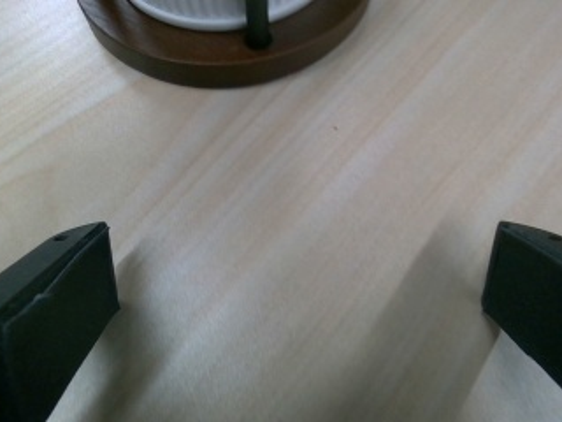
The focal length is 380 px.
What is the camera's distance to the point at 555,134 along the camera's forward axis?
4.81 inches

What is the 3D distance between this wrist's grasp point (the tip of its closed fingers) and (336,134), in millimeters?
34

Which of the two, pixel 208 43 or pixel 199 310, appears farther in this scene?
pixel 208 43

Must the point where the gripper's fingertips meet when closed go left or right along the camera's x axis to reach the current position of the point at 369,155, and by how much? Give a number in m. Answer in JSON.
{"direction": "right", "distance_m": 0.023}

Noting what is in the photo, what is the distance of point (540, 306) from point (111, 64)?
0.14 m

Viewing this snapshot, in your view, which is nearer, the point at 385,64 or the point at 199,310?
the point at 199,310

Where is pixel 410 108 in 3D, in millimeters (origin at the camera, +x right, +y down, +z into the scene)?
(41, -33, 124)

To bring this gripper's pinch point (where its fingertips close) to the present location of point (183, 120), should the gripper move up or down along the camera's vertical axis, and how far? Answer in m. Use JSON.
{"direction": "up", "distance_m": 0.036}

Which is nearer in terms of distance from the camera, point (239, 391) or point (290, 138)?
point (239, 391)

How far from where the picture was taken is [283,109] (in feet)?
0.40

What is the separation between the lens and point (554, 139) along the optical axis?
12.1cm

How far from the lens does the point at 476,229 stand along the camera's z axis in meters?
0.11

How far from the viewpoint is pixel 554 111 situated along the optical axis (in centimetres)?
12.6

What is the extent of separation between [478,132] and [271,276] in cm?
7.9

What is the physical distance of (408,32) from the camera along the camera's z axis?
0.450ft

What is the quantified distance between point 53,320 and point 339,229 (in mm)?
72

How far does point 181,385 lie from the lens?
0.293ft

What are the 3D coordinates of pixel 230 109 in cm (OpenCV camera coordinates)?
(-1.6, -3.2, 12.1)

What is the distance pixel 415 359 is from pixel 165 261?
0.222 ft

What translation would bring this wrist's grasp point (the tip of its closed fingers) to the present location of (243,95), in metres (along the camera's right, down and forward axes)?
(-0.016, -0.045, 0.010)

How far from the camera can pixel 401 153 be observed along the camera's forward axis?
117 mm

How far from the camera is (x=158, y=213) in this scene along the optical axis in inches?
4.18

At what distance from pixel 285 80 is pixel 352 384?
0.305ft

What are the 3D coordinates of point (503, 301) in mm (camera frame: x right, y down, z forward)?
(47, 19, 83)

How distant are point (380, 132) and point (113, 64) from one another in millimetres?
92
